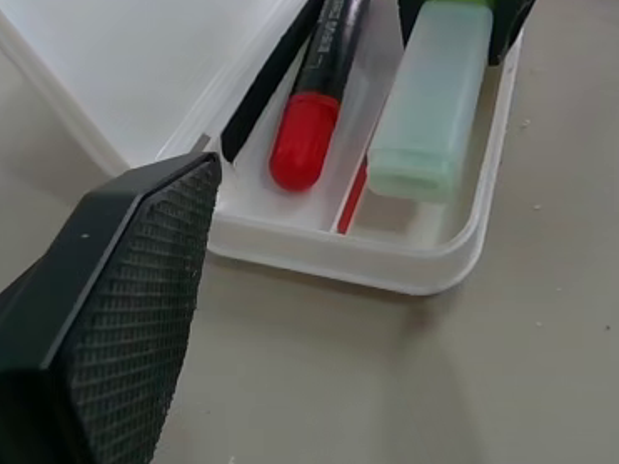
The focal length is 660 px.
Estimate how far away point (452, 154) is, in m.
0.188
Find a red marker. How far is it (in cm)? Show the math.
Position in the image: (317, 84)
Edge pixels: (300, 71), (344, 86)
Size in pixels = √((344 − 300)² + (86 − 71)²) = 46 px
True size ≈ 1.7 cm
Distance from the camera = focal length × true size / size in pixels = 660 × 1.7 / 46 = 24.4 cm
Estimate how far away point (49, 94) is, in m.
0.168
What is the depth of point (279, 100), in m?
0.240
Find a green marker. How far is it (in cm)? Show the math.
Position in the image: (434, 94)
Edge pixels: (399, 69), (479, 87)
Size in pixels = √((479 − 399)² + (87 − 69)²) = 82 px
True size ≈ 2.7 cm
Distance from the camera = focal length × true size / size in pixels = 660 × 2.7 / 82 = 21.7 cm
